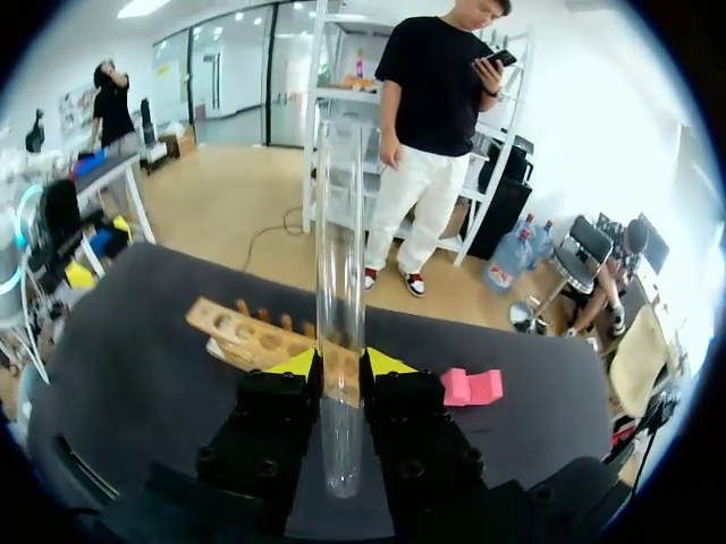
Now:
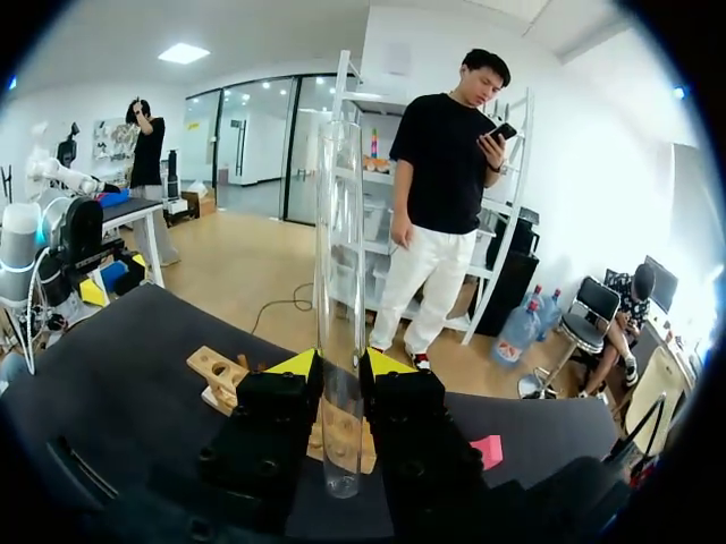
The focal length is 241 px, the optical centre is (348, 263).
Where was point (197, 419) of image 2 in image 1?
[206, 376]
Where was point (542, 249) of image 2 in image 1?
[536, 179]
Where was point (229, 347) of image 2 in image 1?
[226, 292]
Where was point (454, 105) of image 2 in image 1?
[447, 29]
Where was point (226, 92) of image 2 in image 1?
[195, 30]
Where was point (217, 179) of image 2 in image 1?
[194, 116]
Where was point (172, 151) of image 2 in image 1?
[144, 100]
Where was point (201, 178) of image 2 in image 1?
[177, 118]
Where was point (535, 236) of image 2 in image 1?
[529, 165]
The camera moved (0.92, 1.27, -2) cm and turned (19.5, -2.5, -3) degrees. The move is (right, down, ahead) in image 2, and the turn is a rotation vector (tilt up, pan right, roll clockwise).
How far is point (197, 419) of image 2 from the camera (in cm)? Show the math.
In image 1: (206, 376)
Lens distortion: too large to triangulate
Estimated depth ≈ 21.8 cm
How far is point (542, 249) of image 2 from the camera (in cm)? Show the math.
In image 1: (536, 179)
Lens distortion: too large to triangulate
Estimated depth ≈ 152.1 cm
